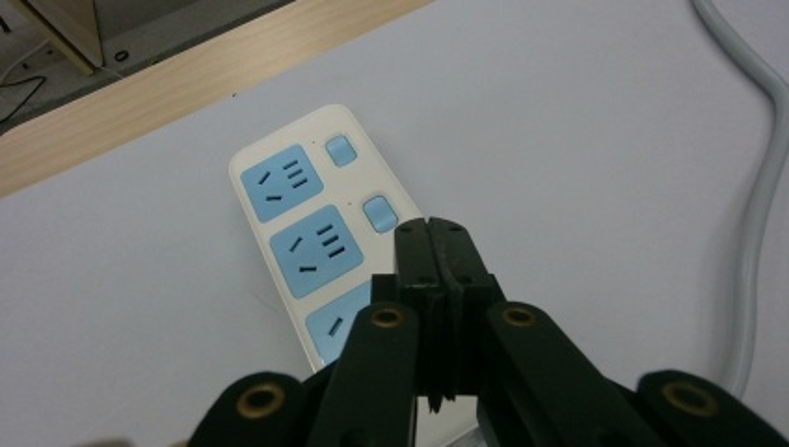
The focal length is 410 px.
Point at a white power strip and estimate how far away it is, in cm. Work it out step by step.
Pixel: (326, 202)
Edges: (268, 264), (406, 195)
Apparent size = sqrt((406 - 268)^2 + (264 - 195)^2) = 154 px
Real size: about 6.9 cm
Distance from the camera = focal length * real size / apparent size = 410 * 6.9 / 154 = 18.4 cm
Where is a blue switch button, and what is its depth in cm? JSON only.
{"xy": [337, 146], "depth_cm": 20.1}
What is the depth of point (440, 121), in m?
0.24
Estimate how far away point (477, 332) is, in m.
0.08
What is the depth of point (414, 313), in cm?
7.3
